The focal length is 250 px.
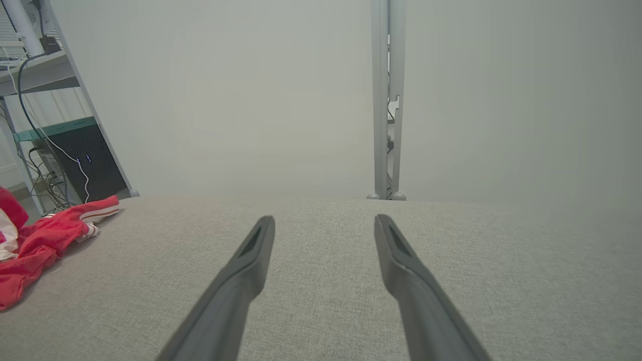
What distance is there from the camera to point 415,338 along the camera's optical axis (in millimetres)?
66

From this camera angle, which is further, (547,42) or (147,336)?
(547,42)

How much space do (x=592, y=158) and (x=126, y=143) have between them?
4.415 feet

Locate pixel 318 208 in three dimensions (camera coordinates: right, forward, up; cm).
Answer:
(-0.3, 40.0, -1.3)

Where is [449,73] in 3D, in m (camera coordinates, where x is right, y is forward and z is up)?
(0.283, 0.534, 0.279)

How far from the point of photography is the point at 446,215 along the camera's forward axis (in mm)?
347

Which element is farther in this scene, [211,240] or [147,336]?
[211,240]

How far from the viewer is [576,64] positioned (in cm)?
45.8

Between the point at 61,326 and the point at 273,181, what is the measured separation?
1.891 ft

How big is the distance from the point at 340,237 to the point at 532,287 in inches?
7.58

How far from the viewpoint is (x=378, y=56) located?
22.01 inches

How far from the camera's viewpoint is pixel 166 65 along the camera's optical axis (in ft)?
2.292

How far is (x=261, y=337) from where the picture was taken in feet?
0.642

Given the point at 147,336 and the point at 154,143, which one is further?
the point at 154,143

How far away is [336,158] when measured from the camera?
681mm

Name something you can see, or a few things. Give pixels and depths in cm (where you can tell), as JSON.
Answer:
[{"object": "garment", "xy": [40, 241]}, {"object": "metal post", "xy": [381, 100], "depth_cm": 59.6}]

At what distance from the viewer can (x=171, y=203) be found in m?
0.499

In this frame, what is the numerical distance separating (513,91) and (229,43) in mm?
679
